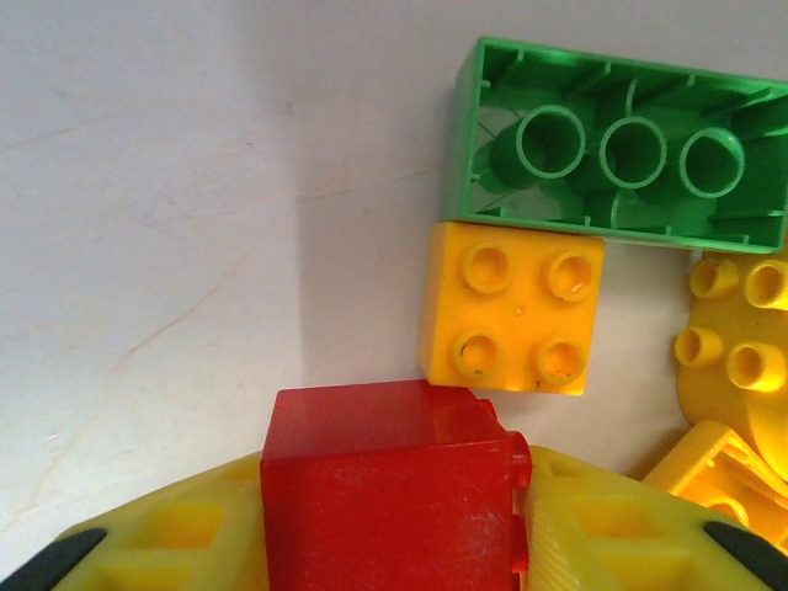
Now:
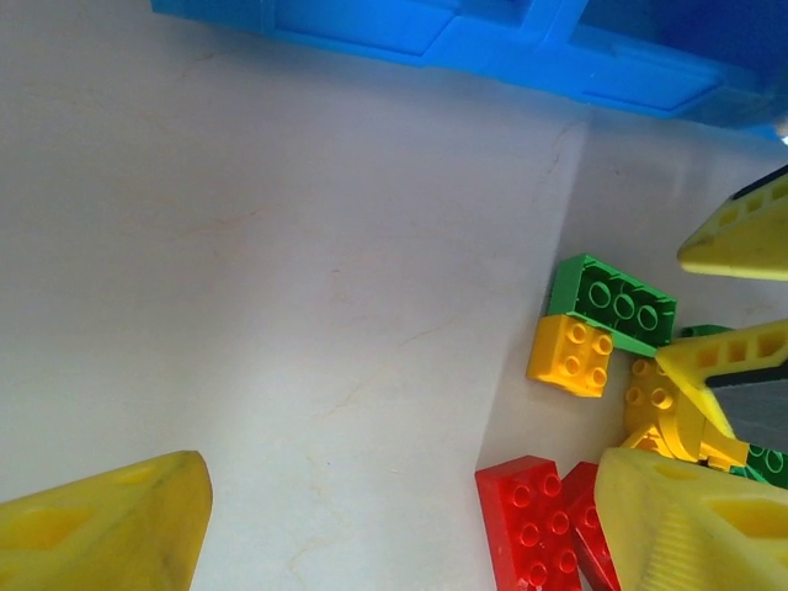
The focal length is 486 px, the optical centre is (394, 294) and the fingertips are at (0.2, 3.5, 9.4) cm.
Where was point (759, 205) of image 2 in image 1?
out of view
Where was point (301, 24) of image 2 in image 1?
out of view
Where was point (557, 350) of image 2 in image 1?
[439, 322]
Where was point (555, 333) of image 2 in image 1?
[439, 275]
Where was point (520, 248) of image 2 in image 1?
[353, 69]
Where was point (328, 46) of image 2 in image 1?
out of view
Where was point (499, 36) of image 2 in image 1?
out of view
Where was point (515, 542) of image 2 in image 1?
out of view
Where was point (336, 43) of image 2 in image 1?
out of view
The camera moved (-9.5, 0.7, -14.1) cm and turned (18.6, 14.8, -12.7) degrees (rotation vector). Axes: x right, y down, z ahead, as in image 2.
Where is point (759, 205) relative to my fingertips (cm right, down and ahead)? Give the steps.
Match in image 1: out of view, so can't triangulate
Depth ≈ 21.8 cm
Right of the camera ≈ 16.6 cm
Down from the camera ≈ -4.1 cm
From the fingertips = (right, down, depth) - fingertips = (16.6, -4.1, 21.8) - (0.2, 3.5, 9.4) = (16.4, -7.6, 12.4) cm
Between the fingers? no
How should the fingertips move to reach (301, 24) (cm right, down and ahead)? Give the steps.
Match in image 1: out of view, so can't triangulate
Depth ≈ 19.0 cm
Right of the camera ≈ -3.7 cm
Down from the camera ≈ -10.7 cm
From the fingertips = (right, down, depth) - fingertips = (-3.7, -10.7, 19.0) - (0.2, 3.5, 9.4) = (-3.9, -14.2, 9.6) cm
Between the fingers? no
